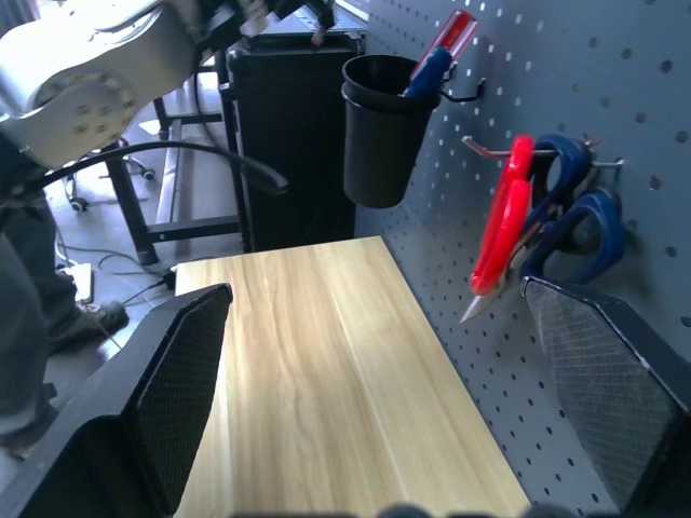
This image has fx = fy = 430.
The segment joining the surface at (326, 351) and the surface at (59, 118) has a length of 33 cm.
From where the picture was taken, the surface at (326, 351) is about 47 cm away.
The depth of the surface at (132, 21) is 22 cm.
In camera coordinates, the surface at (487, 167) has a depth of 34 cm.
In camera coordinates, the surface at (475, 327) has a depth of 40 cm.
